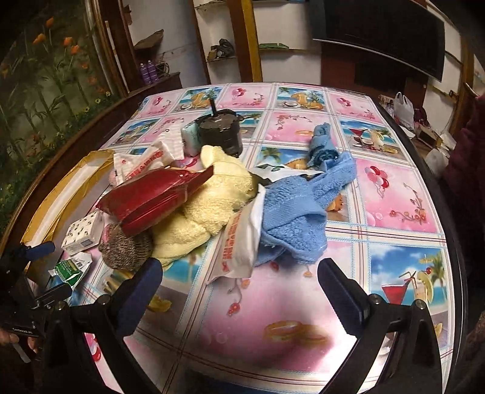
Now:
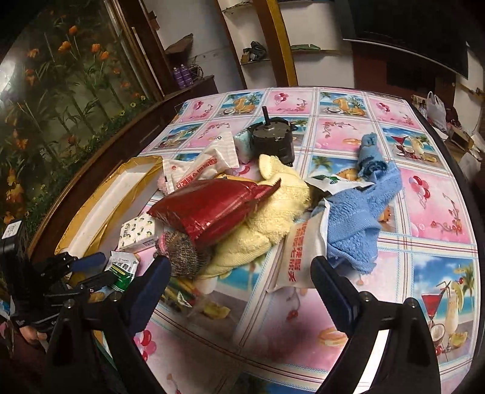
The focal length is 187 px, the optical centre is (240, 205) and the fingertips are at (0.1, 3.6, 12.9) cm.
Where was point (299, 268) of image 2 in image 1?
[231, 257]
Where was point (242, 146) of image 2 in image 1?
[189, 138]
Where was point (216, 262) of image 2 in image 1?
[156, 253]
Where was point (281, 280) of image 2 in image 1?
[216, 271]
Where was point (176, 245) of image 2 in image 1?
[116, 235]
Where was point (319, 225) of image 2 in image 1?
[250, 211]
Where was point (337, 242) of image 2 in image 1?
[273, 229]
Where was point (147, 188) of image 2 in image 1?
[99, 182]
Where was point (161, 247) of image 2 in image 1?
[104, 239]
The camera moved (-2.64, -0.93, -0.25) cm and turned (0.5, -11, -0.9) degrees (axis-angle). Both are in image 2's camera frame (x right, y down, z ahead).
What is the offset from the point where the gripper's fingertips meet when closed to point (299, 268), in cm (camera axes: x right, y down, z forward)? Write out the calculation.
Match in image 1: (231, 257)
Lens distortion: too large to triangulate
Estimated depth ≈ 13.0 cm
Right of the camera ≈ 4.4 cm
Down from the camera ≈ 4.8 cm
From the fingertips = (right, down, depth) - fingertips = (4.4, 4.8, 13.0) - (0.1, 3.6, 12.9) = (4.3, 1.2, 0.1) cm
Between the fingers? maybe
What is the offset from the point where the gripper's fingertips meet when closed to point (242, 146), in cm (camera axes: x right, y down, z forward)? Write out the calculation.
Match in image 1: (189, 138)
Lens distortion: too large to triangulate
Estimated depth ≈ 27.1 cm
Right of the camera ≈ 0.3 cm
Down from the camera ≈ -8.9 cm
From the fingertips = (right, down, depth) - fingertips = (0.3, -8.9, 27.1) - (0.1, 3.6, 12.9) = (0.2, -12.5, 14.2) cm
Between the fingers? no
